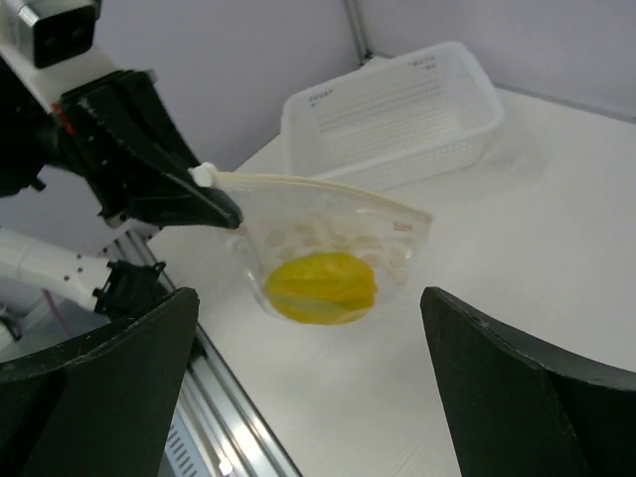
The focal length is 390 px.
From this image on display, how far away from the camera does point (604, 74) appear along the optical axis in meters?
0.604

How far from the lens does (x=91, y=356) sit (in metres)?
0.081

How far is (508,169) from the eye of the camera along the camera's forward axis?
622 millimetres

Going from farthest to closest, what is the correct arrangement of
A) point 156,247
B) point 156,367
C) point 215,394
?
point 156,247, point 215,394, point 156,367

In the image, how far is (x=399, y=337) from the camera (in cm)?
51.9

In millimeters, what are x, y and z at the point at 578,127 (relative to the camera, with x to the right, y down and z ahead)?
(423, -185, 625)

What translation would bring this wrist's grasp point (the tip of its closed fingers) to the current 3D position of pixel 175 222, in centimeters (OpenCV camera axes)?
(-10.1, -3.5, 13.7)

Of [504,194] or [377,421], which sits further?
[504,194]

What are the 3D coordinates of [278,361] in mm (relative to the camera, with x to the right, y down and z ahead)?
(-56, 172, 559)

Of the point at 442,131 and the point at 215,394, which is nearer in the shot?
the point at 215,394

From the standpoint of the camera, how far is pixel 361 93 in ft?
2.534

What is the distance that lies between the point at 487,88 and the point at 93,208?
0.778 meters

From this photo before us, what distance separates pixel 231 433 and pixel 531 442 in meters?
0.521

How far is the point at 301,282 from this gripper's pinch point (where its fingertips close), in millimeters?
147

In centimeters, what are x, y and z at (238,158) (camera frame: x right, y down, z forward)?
(-19.6, -20.4, 95.4)

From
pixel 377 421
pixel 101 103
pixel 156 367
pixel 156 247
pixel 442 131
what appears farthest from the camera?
pixel 156 247

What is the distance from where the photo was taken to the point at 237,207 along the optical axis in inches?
10.55

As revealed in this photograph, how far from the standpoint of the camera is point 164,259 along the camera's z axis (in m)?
0.769

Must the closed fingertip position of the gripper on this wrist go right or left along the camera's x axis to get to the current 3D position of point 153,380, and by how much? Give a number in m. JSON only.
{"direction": "left", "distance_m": 0.042}

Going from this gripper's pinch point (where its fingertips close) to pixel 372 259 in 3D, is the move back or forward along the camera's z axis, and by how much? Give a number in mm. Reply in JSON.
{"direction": "forward", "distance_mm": 145}

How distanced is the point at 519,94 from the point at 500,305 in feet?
1.430

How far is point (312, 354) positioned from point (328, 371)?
3.5 centimetres

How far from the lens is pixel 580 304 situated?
18.37 inches

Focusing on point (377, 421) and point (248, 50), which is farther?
point (248, 50)

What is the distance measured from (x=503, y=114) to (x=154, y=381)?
586 millimetres

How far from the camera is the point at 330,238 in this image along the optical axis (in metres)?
0.283

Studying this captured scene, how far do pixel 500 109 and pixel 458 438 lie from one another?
1.837ft
